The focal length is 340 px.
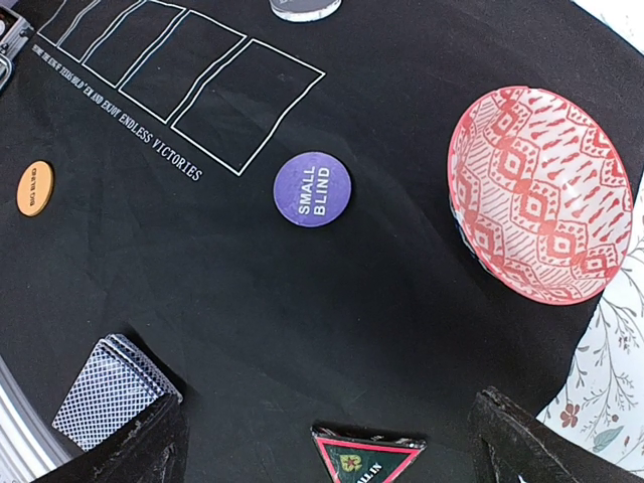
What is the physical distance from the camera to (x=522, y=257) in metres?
0.179

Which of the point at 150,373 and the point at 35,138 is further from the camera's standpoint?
the point at 35,138

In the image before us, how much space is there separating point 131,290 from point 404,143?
0.203m

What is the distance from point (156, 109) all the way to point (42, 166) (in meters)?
0.123

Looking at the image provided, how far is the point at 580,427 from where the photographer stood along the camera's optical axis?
167 millimetres

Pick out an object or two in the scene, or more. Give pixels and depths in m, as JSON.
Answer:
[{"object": "bowl", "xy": [543, 196], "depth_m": 0.186}, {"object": "triangle", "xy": [367, 458], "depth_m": 0.168}]

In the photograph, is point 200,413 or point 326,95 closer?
point 200,413

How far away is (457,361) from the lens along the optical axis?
18.3cm

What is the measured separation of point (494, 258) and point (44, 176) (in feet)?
1.124

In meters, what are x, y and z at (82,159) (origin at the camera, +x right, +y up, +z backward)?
(-0.196, 0.065, -0.225)

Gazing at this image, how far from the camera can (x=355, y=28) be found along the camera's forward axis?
0.227 m

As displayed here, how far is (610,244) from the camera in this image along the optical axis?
0.474 ft

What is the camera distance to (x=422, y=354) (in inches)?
7.30

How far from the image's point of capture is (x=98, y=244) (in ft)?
0.693

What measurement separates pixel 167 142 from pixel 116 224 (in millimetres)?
69

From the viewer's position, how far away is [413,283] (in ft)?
0.633

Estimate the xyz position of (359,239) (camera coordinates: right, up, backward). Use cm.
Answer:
(2.1, 0.0, -19.9)

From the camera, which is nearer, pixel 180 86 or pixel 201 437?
pixel 201 437
